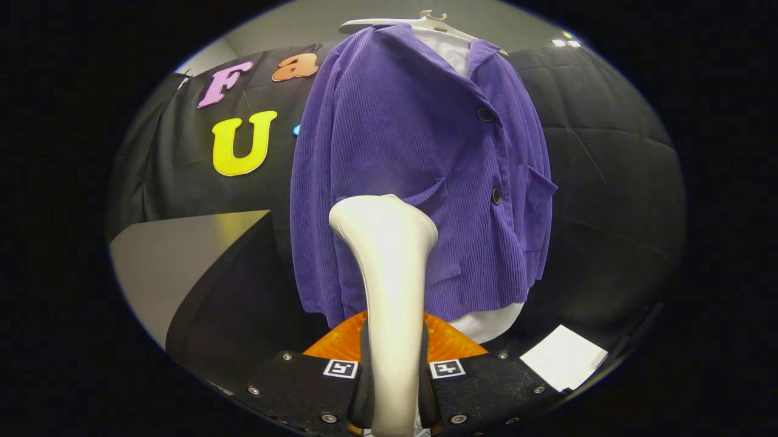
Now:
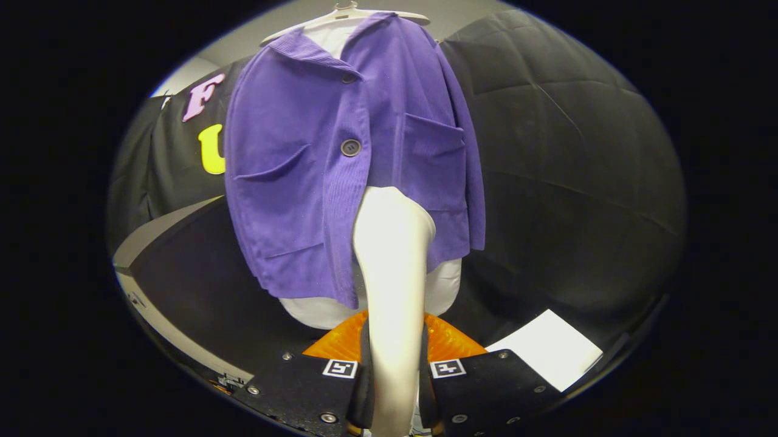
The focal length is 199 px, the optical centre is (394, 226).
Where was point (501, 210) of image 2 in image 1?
hidden
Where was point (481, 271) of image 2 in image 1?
hidden
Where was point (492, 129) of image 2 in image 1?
hidden
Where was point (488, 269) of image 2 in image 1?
hidden
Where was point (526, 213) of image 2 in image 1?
hidden
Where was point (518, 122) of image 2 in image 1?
hidden
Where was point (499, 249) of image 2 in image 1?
hidden
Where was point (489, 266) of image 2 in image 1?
hidden
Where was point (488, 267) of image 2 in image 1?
hidden
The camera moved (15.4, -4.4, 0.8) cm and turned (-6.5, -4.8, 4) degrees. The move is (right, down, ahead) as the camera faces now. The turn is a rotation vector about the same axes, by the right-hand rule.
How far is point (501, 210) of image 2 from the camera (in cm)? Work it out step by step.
In image 1: hidden, so can't triangulate
Depth ~ 63.6 cm
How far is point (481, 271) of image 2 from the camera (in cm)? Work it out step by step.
In image 1: hidden, so can't triangulate
Depth ~ 70.6 cm
